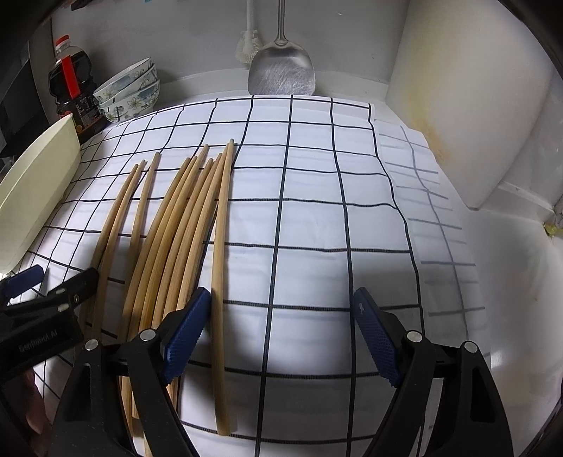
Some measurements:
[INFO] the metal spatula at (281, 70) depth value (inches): 8.7
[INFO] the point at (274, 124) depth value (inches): 8.4
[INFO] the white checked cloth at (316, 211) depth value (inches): 6.0
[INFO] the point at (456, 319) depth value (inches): 4.2
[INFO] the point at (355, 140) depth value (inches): 8.1
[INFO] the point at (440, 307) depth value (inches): 4.5
